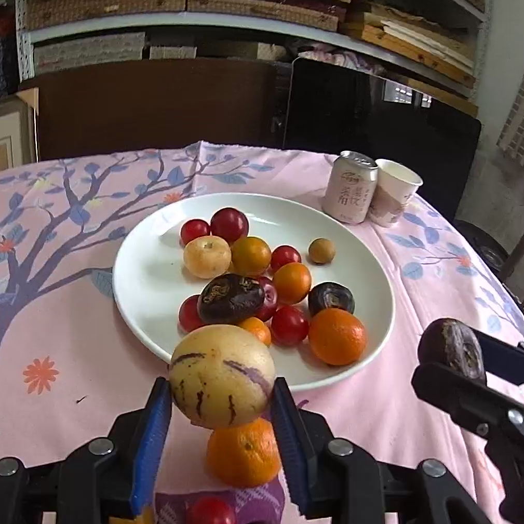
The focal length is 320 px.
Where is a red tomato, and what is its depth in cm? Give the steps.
Position in the image: (291, 325)
Endpoints: (290, 306), (290, 346)
Size in the image = 346 - 306 = 40 px
Physical size ~ 3.1 cm
Distance from the camera = focal length * physical size / size in the image = 320 * 3.1 / 40 = 24.8 cm
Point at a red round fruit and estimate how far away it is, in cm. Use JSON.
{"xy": [211, 518], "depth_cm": 14.9}
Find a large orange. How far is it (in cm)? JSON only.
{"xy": [337, 337], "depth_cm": 21.8}
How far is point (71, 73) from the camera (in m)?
0.77
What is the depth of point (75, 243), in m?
0.33
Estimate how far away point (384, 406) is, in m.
0.23
